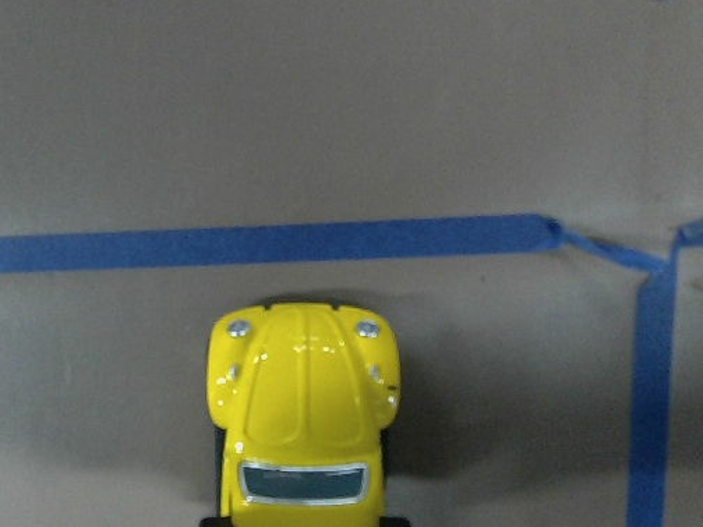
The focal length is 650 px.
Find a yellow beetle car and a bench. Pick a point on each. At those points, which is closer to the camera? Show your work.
Yellow beetle car: pixel (303, 399), depth ≈ 15.7 cm
Bench: pixel (21, 442), depth ≈ 19.0 cm
Comparison: 15.7 < 19.0
Closer: yellow beetle car
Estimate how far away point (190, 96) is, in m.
0.172
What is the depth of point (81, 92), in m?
0.173
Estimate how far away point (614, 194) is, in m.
0.169
